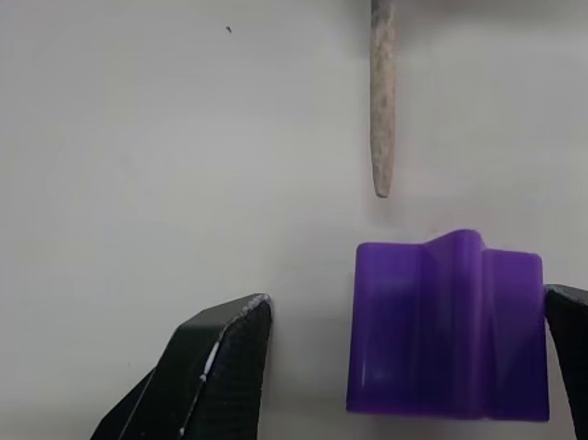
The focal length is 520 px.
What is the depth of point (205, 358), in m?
0.072
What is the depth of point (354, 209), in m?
0.111
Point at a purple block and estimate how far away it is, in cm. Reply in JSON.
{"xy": [447, 311], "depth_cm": 8.7}
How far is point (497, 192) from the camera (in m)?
0.114
